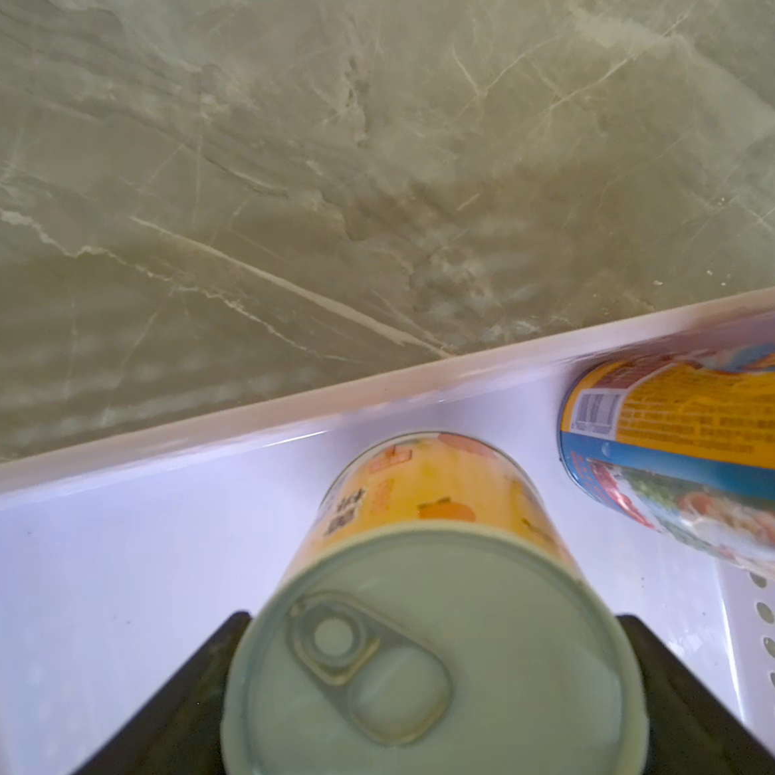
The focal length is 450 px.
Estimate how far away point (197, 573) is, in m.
0.181
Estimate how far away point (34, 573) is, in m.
0.172
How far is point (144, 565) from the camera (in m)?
0.178
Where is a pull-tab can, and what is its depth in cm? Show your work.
Position in the image: (424, 704)
Edge pixels: (258, 614), (610, 614)
Size in the image = 610 - 258 = 352 px
Actual size ≈ 6.3 cm
Depth = focal length * actual size / size in the image = 450 * 6.3 / 352 = 8.1 cm
